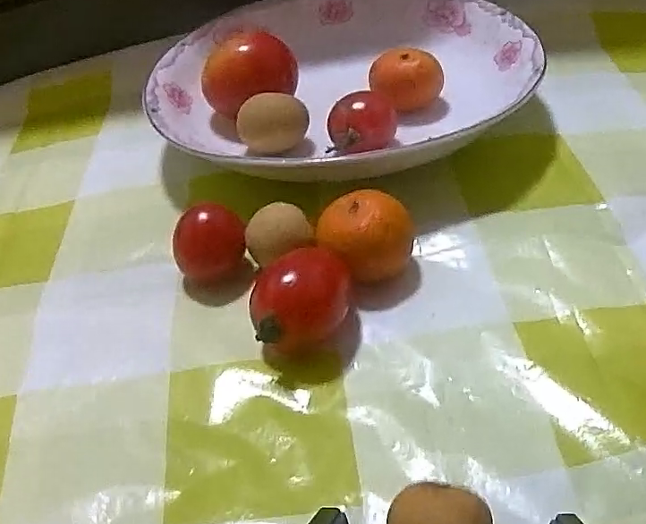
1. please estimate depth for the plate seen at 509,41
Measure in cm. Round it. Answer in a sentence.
From the viewpoint of this photo, the plate seen at 509,41 is 31 cm away.
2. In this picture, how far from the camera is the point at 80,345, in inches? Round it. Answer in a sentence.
The distance from the camera to the point at 80,345 is 9 in.
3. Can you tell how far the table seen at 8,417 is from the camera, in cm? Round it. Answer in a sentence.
The camera sees the table seen at 8,417 at a depth of 21 cm.
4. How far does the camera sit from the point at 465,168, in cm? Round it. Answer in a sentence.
From the viewpoint of this photo, the point at 465,168 is 28 cm away.
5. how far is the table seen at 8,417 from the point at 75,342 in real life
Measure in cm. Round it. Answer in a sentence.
The real-world distance between the point at 75,342 and the table seen at 8,417 is approximately 4 cm.
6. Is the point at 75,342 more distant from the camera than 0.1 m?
Yes.
